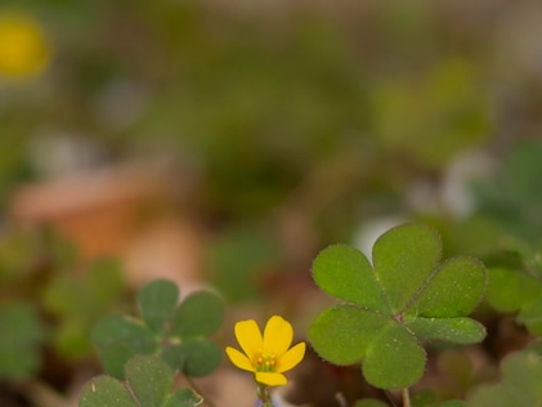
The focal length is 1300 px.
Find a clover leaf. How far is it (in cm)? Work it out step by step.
Pixel: (395, 304)
Endpoints: (309, 338), (484, 269)
Size in the image = √((484 - 309)² + (338 - 269)²) = 188 px
True size ≈ 2.3 cm
Distance from the camera = focal length · true size / size in the image = 1300 · 2.3 / 188 = 15.9 cm
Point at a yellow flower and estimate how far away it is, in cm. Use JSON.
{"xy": [267, 350], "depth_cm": 15.6}
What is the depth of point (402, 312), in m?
0.160
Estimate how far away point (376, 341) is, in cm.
15.5
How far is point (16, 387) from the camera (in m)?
0.210
